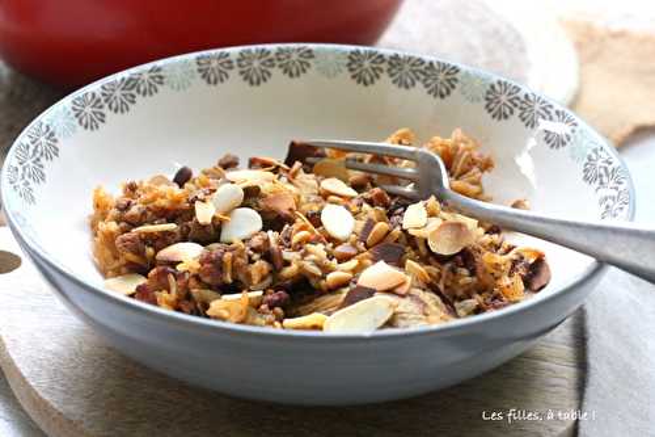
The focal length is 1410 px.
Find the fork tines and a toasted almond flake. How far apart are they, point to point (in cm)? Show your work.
Fork tines: pixel (374, 151), depth ≈ 47.8 cm
Toasted almond flake: pixel (362, 315), depth ≈ 39.3 cm
Offset across the image ≈ 5.0 cm
Depth offset = 47.8 - 39.3 = 8.5 cm
Total distance = √(offset across the image² + depth offset²) = √(5.0² + 8.5²) = 9.9 cm
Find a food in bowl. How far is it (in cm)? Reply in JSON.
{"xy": [311, 243], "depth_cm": 42.6}
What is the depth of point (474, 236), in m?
0.431
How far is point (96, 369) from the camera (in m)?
0.416
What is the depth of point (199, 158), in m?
0.514
